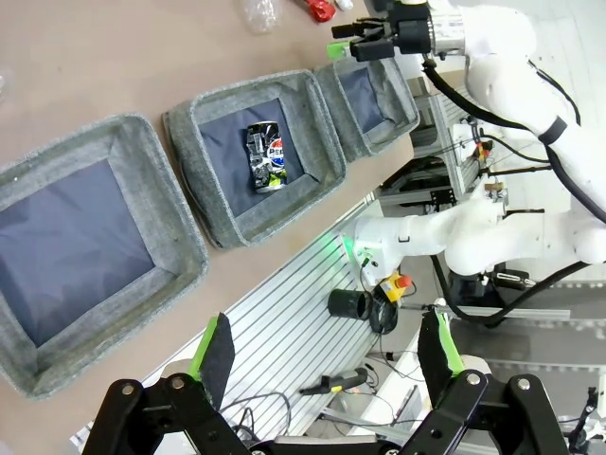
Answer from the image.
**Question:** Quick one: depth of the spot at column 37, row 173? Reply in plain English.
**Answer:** The spot at column 37, row 173 lies at roughly 314 millimetres from the camera.

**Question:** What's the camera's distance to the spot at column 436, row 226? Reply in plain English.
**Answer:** Measured from the camera, the spot at column 436, row 226 is 858 millimetres away.

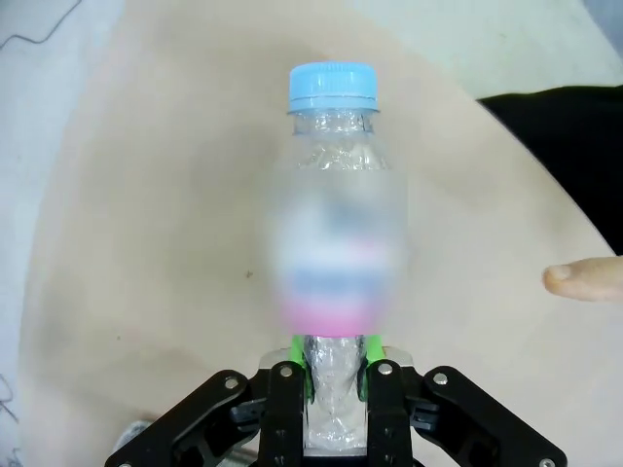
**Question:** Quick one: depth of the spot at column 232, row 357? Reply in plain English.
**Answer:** The spot at column 232, row 357 lies at roughly 203 millimetres from the camera.

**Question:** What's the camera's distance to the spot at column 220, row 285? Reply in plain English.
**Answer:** Measured from the camera, the spot at column 220, row 285 is 188 millimetres away.

